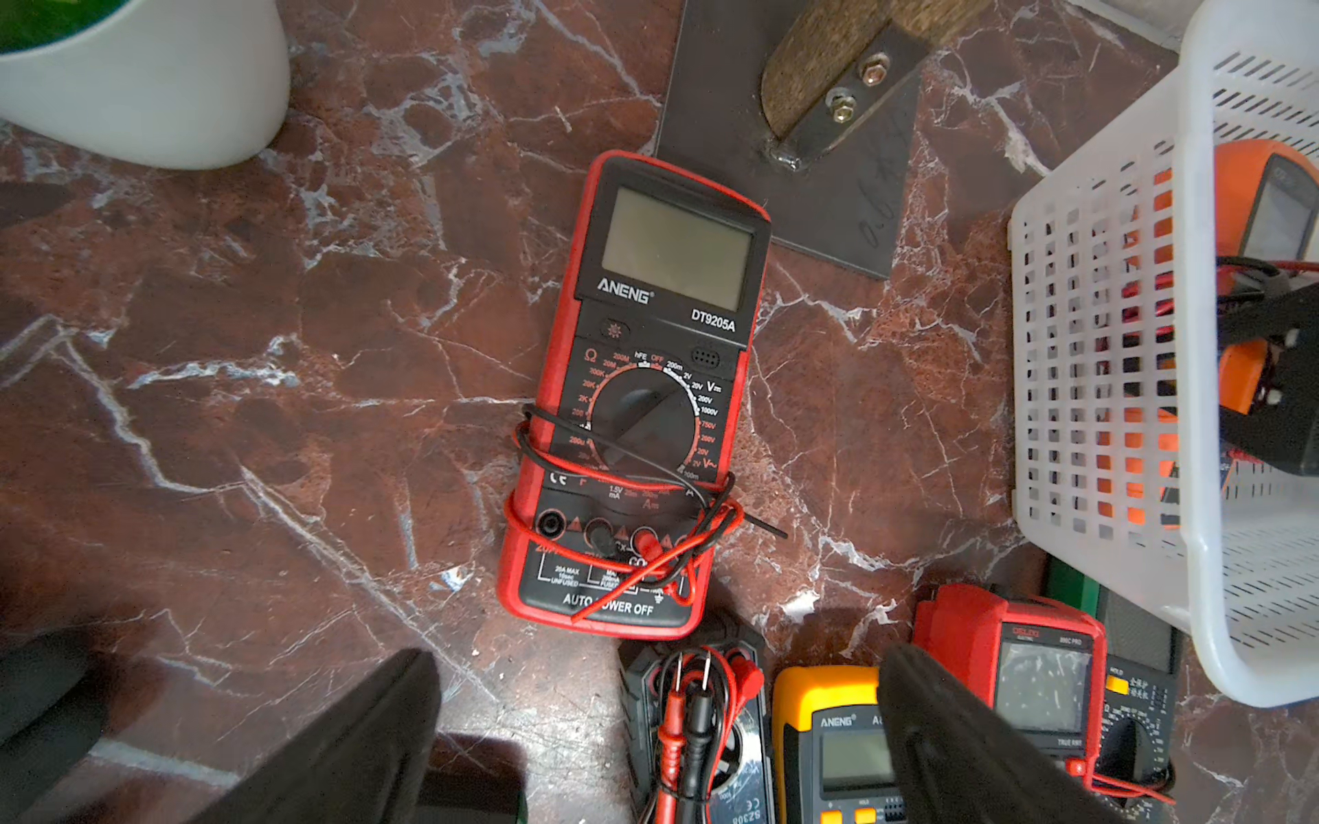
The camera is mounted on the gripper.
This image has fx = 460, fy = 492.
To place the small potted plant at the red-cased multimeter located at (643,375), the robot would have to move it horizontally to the right in the image.
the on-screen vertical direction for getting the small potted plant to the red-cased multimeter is down
